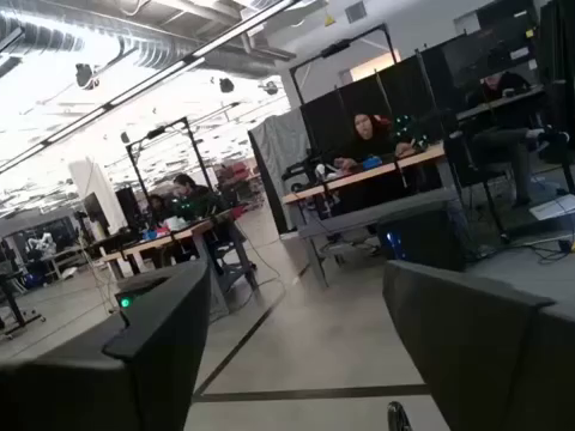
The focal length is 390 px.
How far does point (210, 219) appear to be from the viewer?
11.748ft

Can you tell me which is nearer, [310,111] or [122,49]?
[310,111]

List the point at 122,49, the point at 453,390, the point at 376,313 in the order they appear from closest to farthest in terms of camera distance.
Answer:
the point at 453,390 → the point at 376,313 → the point at 122,49

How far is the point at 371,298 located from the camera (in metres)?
2.783

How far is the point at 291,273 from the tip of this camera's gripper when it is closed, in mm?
3935

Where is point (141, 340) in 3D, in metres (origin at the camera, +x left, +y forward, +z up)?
(0.024, 0.062, -0.020)

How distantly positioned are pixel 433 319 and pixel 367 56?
12.280 feet

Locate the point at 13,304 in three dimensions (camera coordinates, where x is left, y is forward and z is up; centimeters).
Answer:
(312.1, 423.6, -101.9)

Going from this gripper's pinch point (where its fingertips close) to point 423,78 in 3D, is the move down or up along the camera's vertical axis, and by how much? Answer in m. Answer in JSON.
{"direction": "up", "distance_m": 1.041}

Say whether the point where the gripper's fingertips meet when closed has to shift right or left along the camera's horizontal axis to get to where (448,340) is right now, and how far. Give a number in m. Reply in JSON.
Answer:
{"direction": "right", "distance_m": 0.027}

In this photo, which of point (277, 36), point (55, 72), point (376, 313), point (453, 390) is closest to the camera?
point (453, 390)

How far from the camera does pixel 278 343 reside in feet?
8.603

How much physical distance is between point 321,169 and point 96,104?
3037 millimetres

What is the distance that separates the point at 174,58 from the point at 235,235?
2024mm

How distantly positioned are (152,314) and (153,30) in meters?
4.400

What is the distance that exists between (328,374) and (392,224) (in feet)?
3.533

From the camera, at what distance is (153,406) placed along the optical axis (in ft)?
0.213

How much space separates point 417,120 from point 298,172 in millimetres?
1036

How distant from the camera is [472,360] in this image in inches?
2.82

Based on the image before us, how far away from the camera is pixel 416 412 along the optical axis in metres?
1.613

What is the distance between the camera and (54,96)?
13.886 feet

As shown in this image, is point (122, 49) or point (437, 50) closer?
point (437, 50)

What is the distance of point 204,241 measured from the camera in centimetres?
346.7

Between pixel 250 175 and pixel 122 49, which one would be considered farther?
pixel 250 175

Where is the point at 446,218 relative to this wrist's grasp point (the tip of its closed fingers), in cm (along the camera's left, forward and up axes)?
(-99.5, 240.7, -0.1)

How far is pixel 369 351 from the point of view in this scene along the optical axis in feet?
7.071

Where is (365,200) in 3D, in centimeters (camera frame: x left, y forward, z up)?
(-60.7, 308.2, 11.7)
